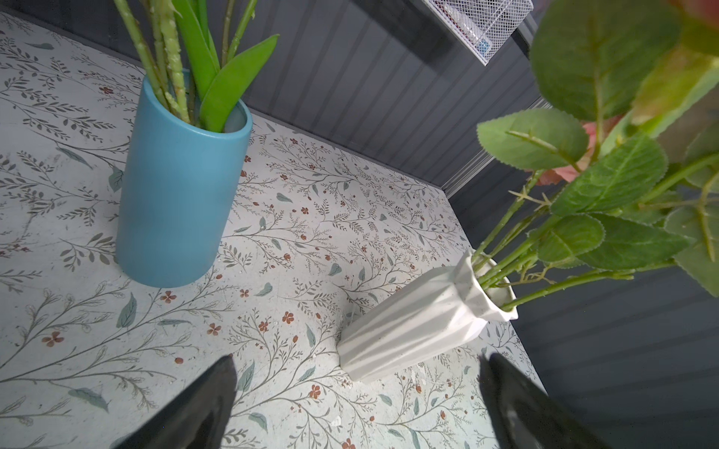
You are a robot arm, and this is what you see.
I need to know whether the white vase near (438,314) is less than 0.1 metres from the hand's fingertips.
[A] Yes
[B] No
B
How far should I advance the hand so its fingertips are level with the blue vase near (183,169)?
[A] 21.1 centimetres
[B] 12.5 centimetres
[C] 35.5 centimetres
B
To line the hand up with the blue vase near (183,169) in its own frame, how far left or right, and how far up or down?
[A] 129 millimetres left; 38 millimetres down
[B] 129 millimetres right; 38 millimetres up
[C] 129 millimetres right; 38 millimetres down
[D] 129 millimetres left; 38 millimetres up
D
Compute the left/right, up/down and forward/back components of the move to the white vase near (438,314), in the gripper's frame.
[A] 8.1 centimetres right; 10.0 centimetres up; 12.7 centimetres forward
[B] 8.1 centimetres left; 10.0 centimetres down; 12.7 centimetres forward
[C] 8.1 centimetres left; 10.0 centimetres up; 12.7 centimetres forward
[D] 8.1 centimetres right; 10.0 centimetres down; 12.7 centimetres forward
D
